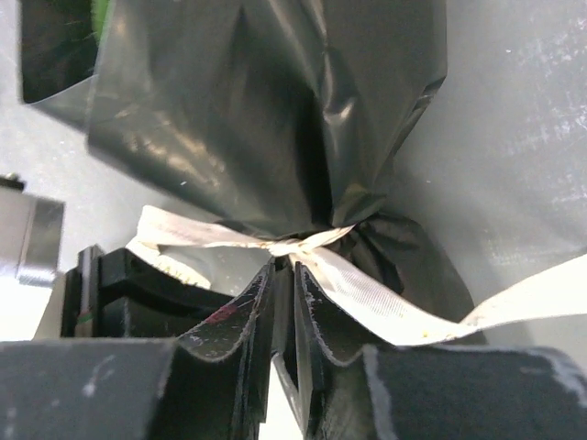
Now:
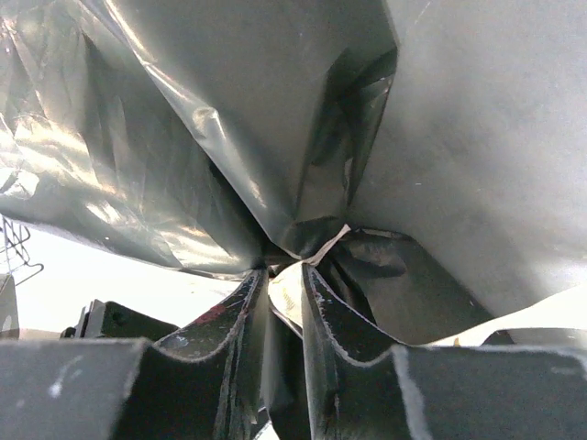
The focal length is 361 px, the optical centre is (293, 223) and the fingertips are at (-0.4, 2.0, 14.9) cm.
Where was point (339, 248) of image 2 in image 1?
[366, 224]
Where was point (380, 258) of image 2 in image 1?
[399, 236]
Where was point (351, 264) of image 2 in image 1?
[376, 237]
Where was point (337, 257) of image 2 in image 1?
[364, 231]
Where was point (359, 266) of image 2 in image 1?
[383, 239]
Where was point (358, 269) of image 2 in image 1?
[382, 242]
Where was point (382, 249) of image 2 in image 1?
[400, 229]
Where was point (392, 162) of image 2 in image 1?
[409, 161]
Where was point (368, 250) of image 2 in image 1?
[389, 228]
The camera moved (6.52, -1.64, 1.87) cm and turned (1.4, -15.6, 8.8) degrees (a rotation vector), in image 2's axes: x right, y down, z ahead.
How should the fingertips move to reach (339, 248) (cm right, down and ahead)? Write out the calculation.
Same point in image 1: (366, 224)
Lens distortion: small
Without the rotation = (366, 224) rotated by (-1.4, 15.6, -8.8) degrees = (477, 213)
Disparity in x = 477 - 339 = 138 px
Pixels from centre = 477 - 293 = 184 px
Depth = (focal length * move right - pixels from centre * move ahead) / disparity = (361 * 6.52 - 184 * 1.87) / 138 = (2353.72 - 344.08) / 138 = 2009.64 / 138 = 14.6 cm
Right of the camera = (x - centre x) * depth / focal length = (339 - 293) * 14.6 / 361 = 1.9 cm
Down from the camera = (y - centre y) * depth / focal length = (248 - 223) * 14.6 / 361 = 1.0 cm
Offset = (right, down, depth) - fingertips = (1.9, 1.0, 14.6) - (-0.4, 2.0, 14.9) = (2.3, -1.0, -0.3) cm
Would closing now pinch that exact spot? maybe
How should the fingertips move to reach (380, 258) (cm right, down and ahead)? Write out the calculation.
Same point in image 1: (399, 236)
Lens distortion: small
Without the rotation = (399, 236) rotated by (-1.4, 15.6, -8.8) degrees = (520, 220)
Disparity in x = 520 - 380 = 140 px
Pixels from centre = 520 - 293 = 227 px
Depth = (focal length * move right - pixels from centre * move ahead) / disparity = (361 * 6.52 - 227 * 1.87) / 140 = (2353.72 - 424.49) / 140 = 1929.23 / 140 = 13.8 cm
Right of the camera = (x - centre x) * depth / focal length = (380 - 293) * 13.8 / 361 = 3.3 cm
Down from the camera = (y - centre y) * depth / focal length = (258 - 223) * 13.8 / 361 = 1.3 cm
Offset = (right, down, depth) - fingertips = (3.3, 1.3, 13.8) - (-0.4, 2.0, 14.9) = (3.7, -0.7, -1.1) cm
Would closing now pinch that exact spot? maybe
